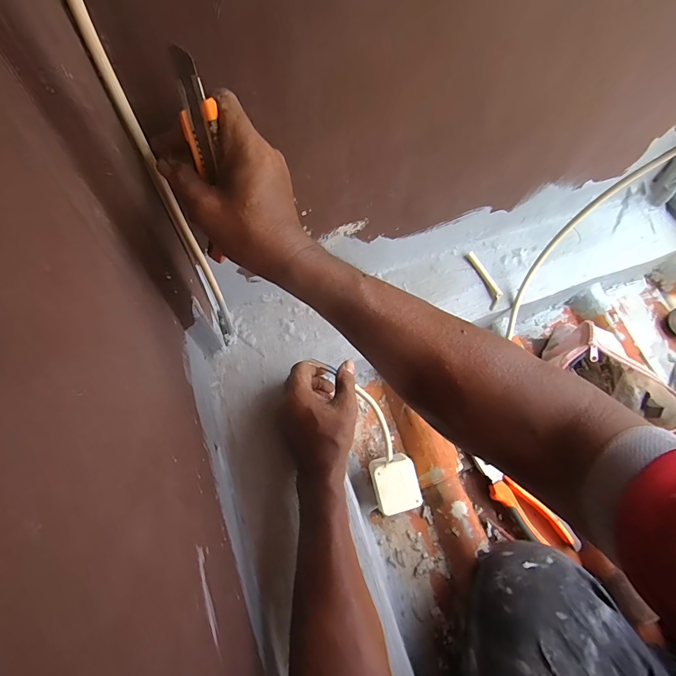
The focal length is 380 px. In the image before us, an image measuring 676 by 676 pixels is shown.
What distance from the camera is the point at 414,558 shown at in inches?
20.80

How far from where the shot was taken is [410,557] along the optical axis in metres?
0.530

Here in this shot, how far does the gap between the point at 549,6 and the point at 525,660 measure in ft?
2.193

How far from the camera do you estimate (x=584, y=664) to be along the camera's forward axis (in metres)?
0.365

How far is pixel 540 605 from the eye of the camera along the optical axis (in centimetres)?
39.3

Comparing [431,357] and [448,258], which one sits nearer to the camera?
[431,357]

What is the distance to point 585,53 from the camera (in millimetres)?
436

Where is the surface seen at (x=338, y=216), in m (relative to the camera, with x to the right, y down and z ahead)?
(0.001, -0.153, 0.476)

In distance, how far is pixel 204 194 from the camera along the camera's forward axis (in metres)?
0.283

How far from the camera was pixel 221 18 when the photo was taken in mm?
277

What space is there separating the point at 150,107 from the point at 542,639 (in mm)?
604

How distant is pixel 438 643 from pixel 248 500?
313 mm

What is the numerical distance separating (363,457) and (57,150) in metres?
0.490

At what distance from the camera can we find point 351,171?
0.428 metres

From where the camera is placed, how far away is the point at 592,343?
1.857 feet

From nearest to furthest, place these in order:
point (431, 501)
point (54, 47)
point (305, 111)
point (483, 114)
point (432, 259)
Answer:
point (54, 47), point (305, 111), point (483, 114), point (431, 501), point (432, 259)

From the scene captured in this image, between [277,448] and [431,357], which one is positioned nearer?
[431,357]

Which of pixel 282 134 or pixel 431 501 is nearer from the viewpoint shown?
pixel 282 134

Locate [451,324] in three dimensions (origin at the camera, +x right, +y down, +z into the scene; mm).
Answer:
(87, -11, 292)

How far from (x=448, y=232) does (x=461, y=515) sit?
0.418 metres

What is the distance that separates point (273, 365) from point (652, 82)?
0.632 meters

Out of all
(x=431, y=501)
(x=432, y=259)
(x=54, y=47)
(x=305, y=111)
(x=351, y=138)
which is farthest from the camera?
(x=432, y=259)

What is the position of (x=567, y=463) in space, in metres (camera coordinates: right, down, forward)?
(0.165, 0.090, 0.271)
